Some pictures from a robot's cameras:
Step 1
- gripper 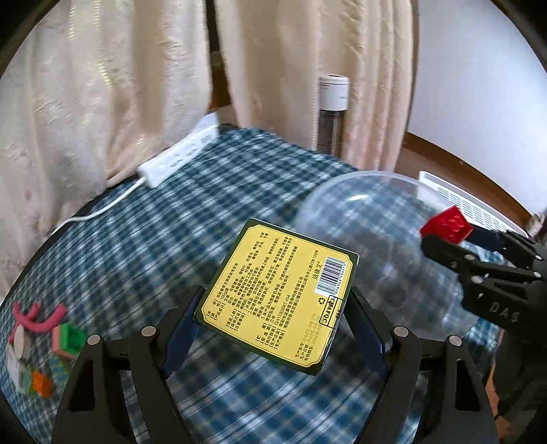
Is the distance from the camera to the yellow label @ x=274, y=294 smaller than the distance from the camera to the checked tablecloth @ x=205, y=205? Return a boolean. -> True
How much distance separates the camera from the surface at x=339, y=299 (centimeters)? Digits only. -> 9.1
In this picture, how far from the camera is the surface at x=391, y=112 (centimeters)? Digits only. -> 96.8
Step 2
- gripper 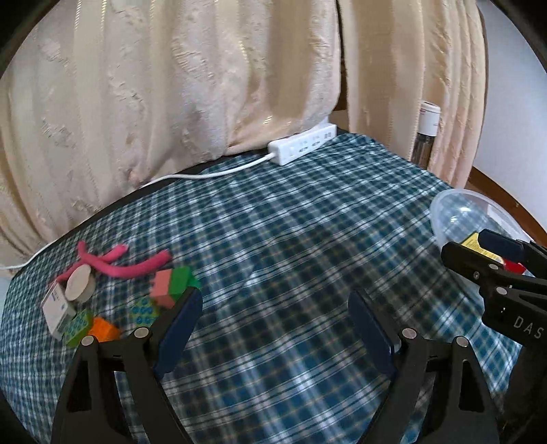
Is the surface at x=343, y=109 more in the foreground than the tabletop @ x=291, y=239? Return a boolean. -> False
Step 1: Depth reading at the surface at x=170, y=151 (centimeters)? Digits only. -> 32.9
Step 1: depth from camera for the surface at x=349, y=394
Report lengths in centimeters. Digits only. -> 12.1
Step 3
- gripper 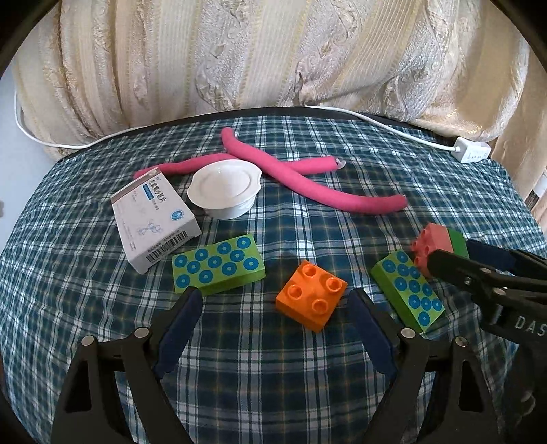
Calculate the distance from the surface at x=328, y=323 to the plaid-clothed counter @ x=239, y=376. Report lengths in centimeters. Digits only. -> 6.3
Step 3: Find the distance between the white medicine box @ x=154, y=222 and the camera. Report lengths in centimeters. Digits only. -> 14.7
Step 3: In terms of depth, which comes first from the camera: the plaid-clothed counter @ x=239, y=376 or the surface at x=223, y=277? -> plaid-clothed counter @ x=239, y=376
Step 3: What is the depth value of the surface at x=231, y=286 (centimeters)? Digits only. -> 13.2
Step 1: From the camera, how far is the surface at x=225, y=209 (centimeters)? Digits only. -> 27.1
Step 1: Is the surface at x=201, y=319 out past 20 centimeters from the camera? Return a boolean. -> False
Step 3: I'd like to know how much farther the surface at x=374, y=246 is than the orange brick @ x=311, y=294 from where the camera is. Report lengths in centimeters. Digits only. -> 4.1
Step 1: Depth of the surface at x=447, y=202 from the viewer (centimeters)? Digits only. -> 20.8
